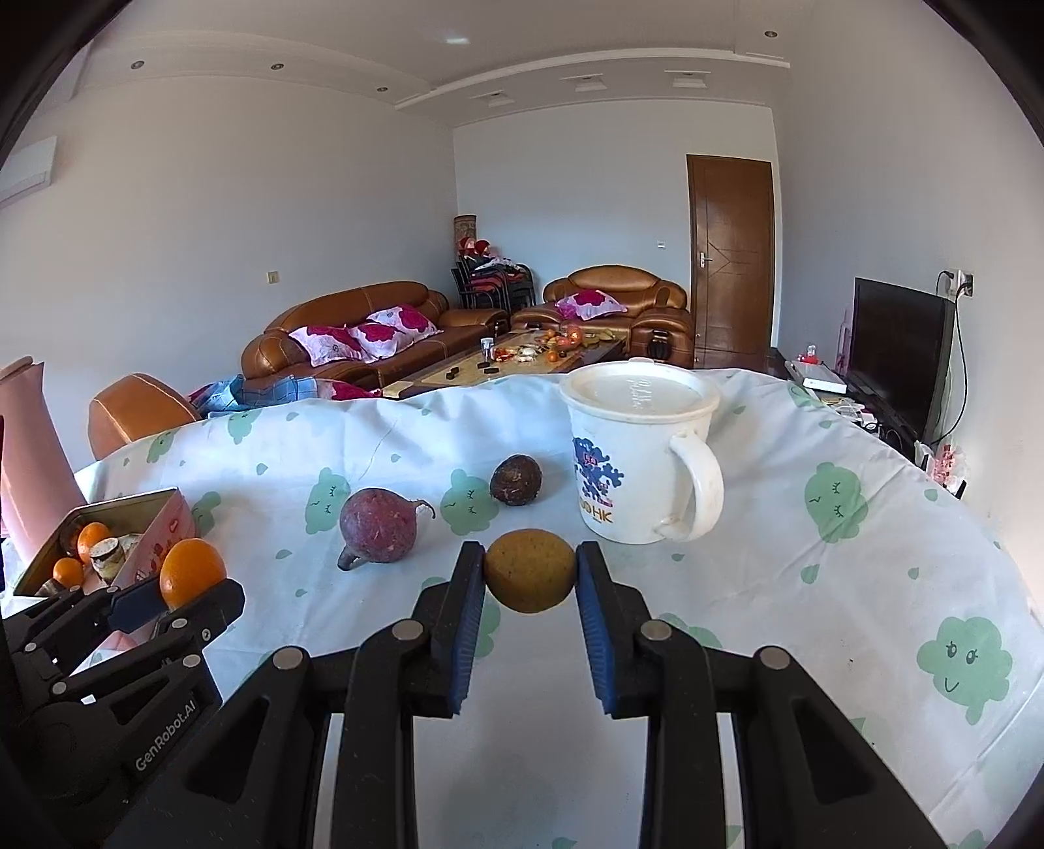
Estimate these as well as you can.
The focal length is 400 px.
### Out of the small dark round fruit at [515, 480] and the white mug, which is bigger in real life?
The white mug.

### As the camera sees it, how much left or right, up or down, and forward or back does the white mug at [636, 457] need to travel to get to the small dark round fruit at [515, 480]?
Left: 68 millimetres; down: 18 millimetres; forward: 77 millimetres.

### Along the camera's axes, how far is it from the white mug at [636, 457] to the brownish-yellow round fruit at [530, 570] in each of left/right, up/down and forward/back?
Left: 59 millimetres; down: 29 millimetres; back: 109 millimetres.

